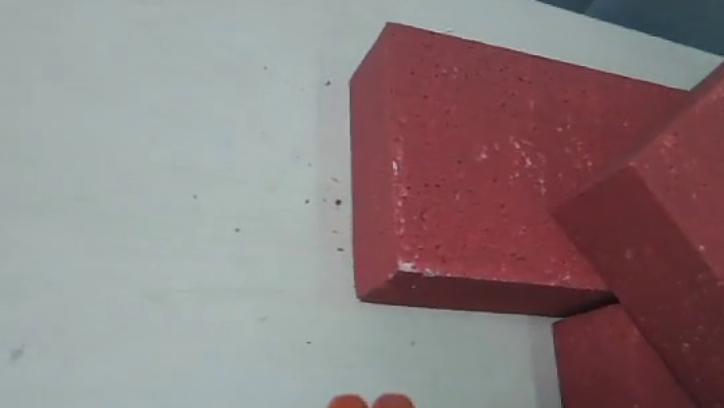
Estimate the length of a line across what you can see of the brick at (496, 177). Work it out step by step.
Actual span ≈ 12.4 cm
Edge pixels: (467, 308), (525, 54)
Span in the image = √((525 − 467)² + (308 − 54)²) = 261 px
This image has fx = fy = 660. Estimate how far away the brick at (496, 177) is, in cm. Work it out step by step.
Depth = focal length × actual span / span in the image = 660 × 12.4 / 261 = 31.4 cm
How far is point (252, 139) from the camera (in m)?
0.305
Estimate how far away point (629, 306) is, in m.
0.293
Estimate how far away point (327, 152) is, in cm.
31.8
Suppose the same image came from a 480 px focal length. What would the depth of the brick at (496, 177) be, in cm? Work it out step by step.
Depth = focal length × actual span / span in the image = 480 × 12.4 / 261 = 22.8 cm
